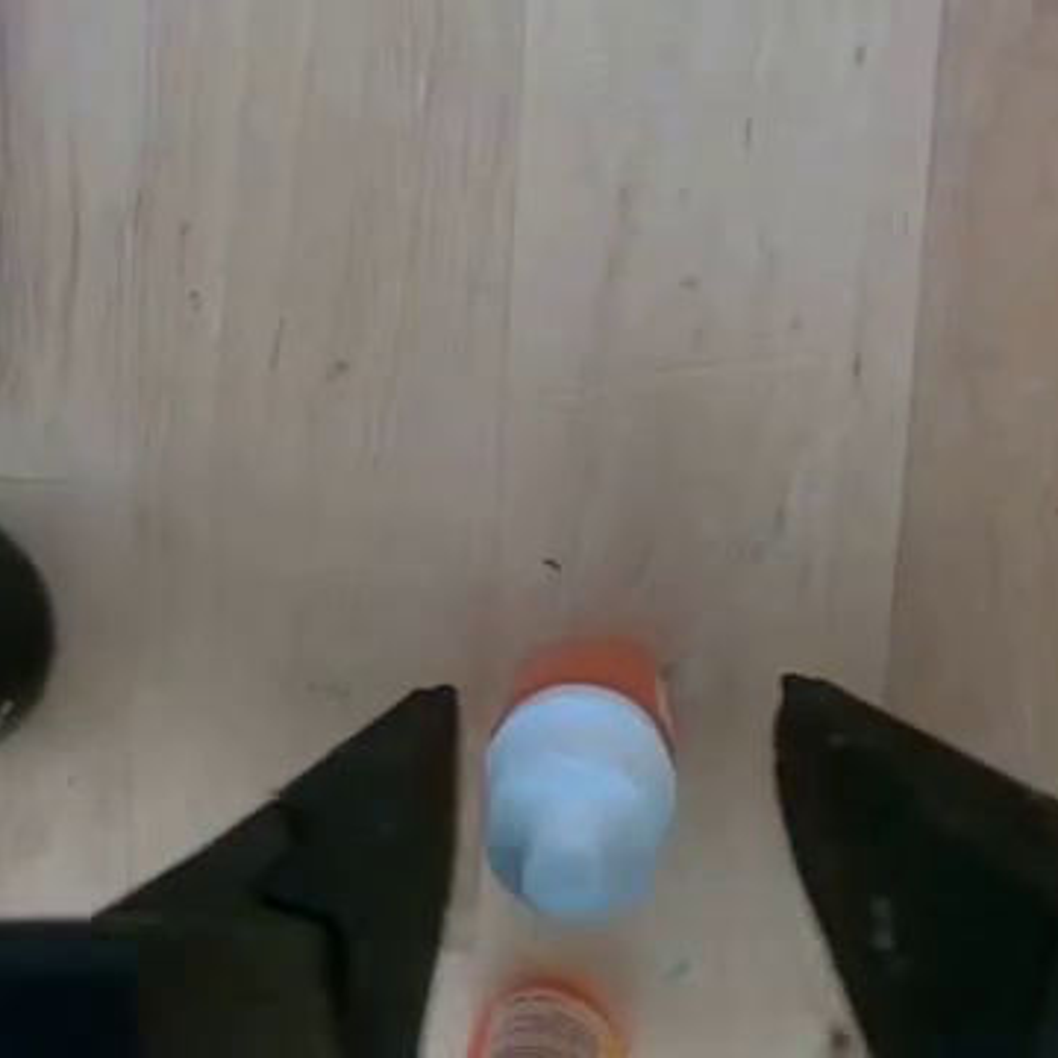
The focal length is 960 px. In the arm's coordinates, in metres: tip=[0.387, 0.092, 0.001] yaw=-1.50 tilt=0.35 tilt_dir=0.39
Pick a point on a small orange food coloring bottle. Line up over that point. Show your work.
Small orange food coloring bottle: at (580, 800)
Spot straight below the gripper: (610, 703)
Gap right in the picture ≈ -0.001 m
Gap up in the picture ≈ -0.001 m
Picture right, in the arm's axes = (cos(yaw), sin(yaw)) = (cos(-1.50), sin(-1.50)) = (0.071, -0.997)
Picture up, in the arm's axes = (-sin(yaw), cos(yaw)) = (0.997, 0.071)
Move = gap right × picture right + gap up × picture up = -0.001 × (0.071, -0.997) + (-0.001) × (0.997, 0.071) = (-0.001, 0.001) m
Target = tip + move = (0.387, 0.092) + (-0.001, 0.001) = (0.386, 0.093) m
Distance to move = √((-0.001)² + 0.001²) = 0.001 m
Lined up before moving (within 0.02 m)? 0.001 < 0.02, so yes
